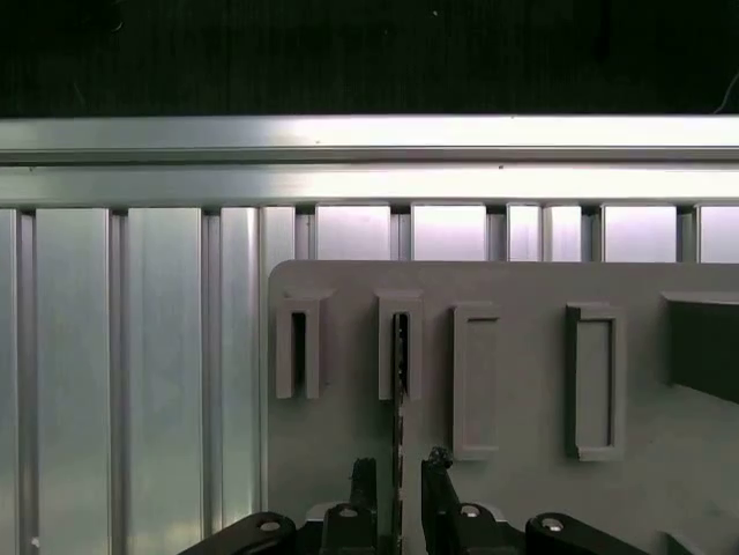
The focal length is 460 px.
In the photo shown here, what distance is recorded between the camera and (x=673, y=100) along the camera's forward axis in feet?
3.271

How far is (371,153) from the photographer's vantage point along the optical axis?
0.624ft

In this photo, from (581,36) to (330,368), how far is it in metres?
1.107

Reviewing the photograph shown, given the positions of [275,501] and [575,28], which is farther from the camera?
[575,28]

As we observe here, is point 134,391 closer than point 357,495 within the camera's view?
No

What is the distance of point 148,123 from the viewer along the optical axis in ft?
0.622

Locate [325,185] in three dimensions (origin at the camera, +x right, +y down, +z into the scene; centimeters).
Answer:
(-1.8, -4.1, 19.0)

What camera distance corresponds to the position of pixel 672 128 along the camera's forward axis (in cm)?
18.8

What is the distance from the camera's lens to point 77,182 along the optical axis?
191 millimetres

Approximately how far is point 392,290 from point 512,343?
5.3cm

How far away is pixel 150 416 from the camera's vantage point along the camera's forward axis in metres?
0.192

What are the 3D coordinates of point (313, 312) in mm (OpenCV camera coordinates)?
(-19, 10, 161)

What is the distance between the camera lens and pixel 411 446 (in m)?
0.185

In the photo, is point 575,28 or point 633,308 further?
point 575,28

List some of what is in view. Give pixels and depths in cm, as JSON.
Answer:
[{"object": "grey fixture", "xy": [647, 486], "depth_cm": 18.4}, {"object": "ram", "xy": [402, 347], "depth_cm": 16.2}, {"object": "slatted table", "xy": [127, 382], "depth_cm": 19.2}, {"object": "empty holder", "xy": [298, 347], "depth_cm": 16.6}]

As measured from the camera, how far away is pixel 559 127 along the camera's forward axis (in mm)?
188

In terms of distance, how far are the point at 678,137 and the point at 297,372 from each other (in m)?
0.182

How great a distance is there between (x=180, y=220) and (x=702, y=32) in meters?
1.261
